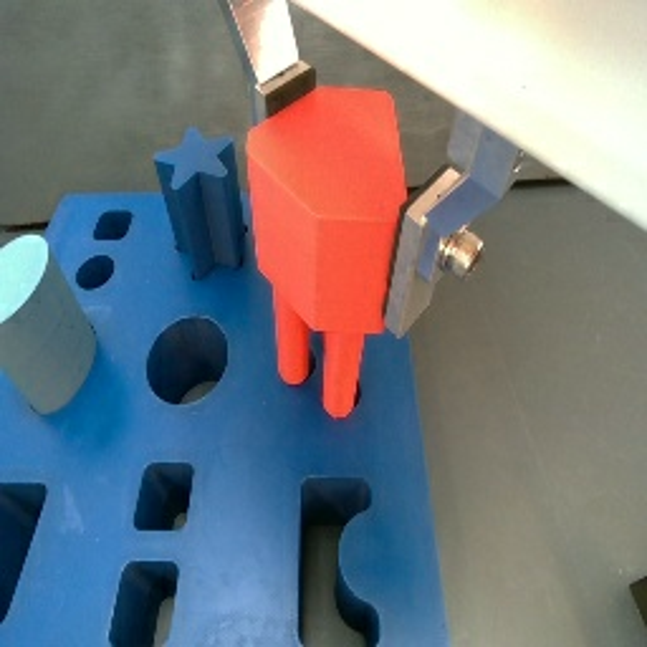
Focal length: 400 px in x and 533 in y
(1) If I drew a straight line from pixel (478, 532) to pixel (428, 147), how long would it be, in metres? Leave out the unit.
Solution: 0.240
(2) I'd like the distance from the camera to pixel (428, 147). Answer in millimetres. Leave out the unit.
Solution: 346
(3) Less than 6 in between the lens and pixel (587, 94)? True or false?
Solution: True
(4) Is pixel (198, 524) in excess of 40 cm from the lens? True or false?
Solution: False
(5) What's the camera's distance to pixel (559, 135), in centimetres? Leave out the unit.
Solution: 6.5
